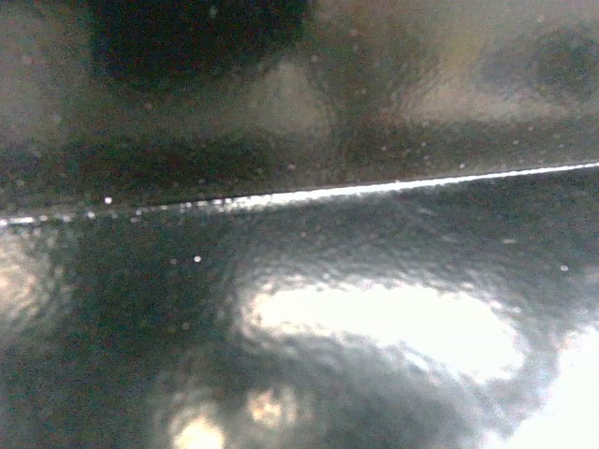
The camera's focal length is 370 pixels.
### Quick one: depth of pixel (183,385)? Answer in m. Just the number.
0.030

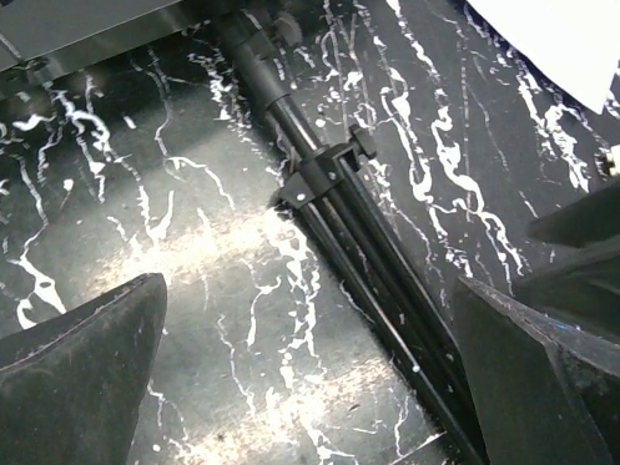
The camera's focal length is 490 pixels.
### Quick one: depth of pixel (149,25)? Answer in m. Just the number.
0.282

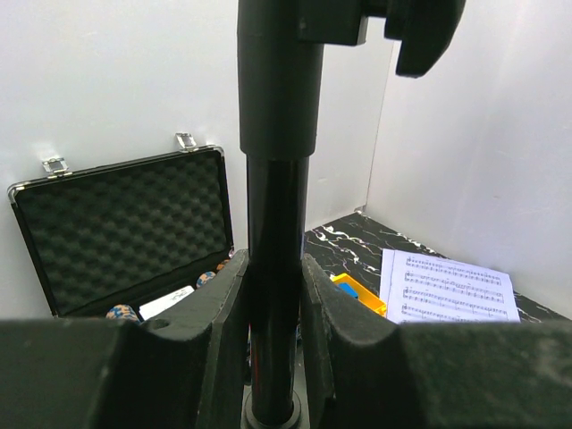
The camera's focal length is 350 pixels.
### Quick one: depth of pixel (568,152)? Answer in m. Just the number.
0.542

